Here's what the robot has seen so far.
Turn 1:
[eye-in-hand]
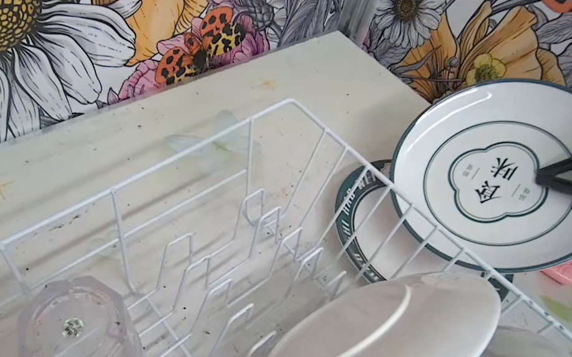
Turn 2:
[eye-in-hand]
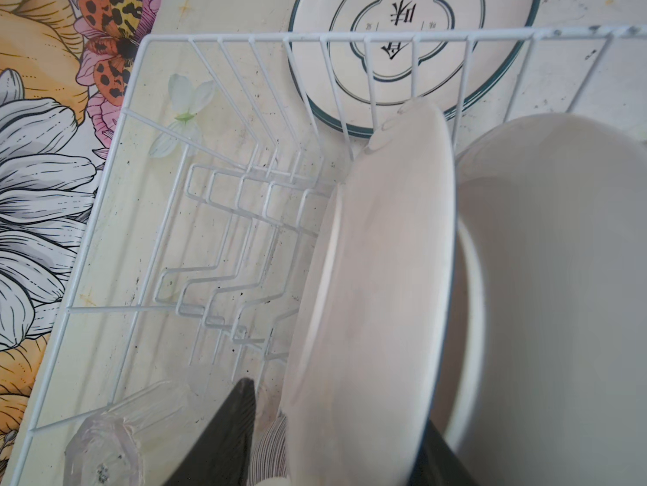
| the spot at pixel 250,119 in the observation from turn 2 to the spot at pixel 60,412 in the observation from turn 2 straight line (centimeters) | 41.5 |
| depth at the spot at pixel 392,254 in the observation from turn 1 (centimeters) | 46.3 |
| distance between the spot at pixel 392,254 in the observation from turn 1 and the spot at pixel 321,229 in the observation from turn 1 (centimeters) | 8.0 |
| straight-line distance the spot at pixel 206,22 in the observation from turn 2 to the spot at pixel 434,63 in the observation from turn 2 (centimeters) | 29.0 |
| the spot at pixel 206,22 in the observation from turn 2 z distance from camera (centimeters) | 35.1 |
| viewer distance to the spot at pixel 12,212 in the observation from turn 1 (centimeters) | 39.8 |
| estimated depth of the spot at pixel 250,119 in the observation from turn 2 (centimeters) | 31.2 |
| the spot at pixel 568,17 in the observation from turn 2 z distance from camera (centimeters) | 21.4 |
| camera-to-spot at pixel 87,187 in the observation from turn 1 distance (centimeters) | 44.0 |
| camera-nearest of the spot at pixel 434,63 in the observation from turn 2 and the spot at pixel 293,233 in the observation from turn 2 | spot at pixel 434,63 in the observation from turn 2 |
